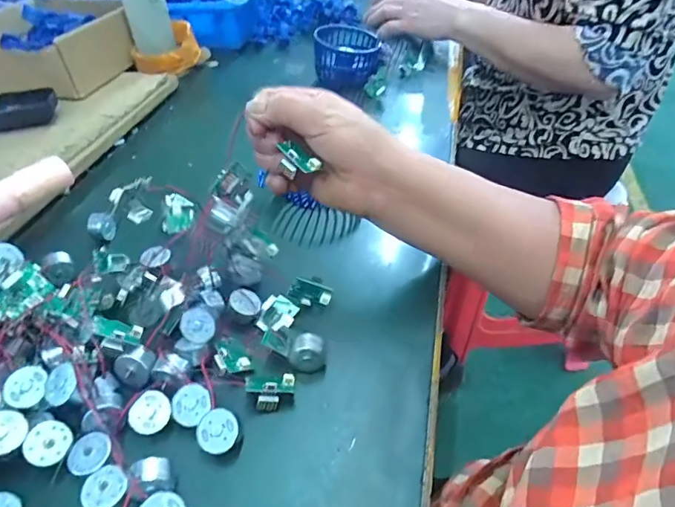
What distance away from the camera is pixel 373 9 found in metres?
0.741

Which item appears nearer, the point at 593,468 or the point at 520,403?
the point at 593,468

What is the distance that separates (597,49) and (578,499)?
52.6 centimetres

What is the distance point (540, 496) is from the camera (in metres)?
0.250

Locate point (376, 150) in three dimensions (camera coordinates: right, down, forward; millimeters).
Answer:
(25, -68, 305)

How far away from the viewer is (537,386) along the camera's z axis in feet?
3.357

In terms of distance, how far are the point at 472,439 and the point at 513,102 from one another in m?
0.684

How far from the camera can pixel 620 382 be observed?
0.250m

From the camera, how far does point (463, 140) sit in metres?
0.809

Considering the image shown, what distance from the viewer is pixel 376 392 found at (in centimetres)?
30.4

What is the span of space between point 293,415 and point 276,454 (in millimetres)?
26

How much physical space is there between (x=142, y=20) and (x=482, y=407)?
0.963m

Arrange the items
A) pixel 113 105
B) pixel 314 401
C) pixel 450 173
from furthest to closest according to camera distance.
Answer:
pixel 113 105, pixel 450 173, pixel 314 401

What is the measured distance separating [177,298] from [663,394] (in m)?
0.279

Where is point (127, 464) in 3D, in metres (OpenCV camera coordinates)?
(-0.121, 0.122, 0.261)

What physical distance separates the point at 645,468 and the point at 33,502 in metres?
0.315

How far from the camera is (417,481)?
0.251 m

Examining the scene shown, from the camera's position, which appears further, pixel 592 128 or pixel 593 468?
pixel 592 128

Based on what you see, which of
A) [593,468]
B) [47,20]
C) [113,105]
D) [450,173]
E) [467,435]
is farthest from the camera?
[467,435]

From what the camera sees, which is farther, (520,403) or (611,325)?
(520,403)

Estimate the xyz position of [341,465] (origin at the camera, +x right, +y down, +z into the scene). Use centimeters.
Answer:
(0.2, 12.2, 26.2)

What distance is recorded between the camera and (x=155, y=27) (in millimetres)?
608

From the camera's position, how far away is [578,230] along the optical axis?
1.115ft
